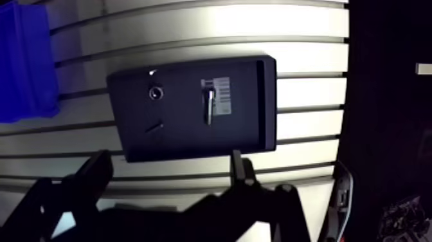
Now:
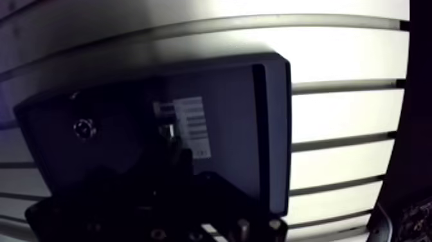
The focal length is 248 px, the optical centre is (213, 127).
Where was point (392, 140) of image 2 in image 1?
[342, 110]
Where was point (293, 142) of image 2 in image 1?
[278, 107]
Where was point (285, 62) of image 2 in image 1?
[273, 59]
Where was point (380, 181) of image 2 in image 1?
[337, 140]
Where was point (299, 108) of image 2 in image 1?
[281, 87]
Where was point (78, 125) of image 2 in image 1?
[153, 90]
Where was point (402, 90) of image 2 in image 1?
[345, 78]
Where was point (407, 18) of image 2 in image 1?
[348, 36]
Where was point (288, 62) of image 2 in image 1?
[275, 60]
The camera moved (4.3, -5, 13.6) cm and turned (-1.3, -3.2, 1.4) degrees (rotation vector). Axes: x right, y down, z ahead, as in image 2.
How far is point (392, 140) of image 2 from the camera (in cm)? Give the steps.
Same point in image 1: (342, 110)
Lens distortion: too large to triangulate
Depth by eye ~ 18.8 cm
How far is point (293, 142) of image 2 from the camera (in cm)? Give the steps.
Same point in image 1: (278, 107)
Lens distortion: small
Without the rotation = (278, 107) rotated by (1.3, 3.2, -1.4) degrees = (293, 99)
Parallax in y = 99 - 142 = -43 px
Pixels from centre = 99 - 127 = -28 px
Depth = (focal length * move down - pixels from centre * move ahead) / parallax = (248 * (-5) - (-28) * 13.6) / (-43) = (-1240 - (-380.8)) / (-43) = -859.2 / (-43) = 20.0 cm
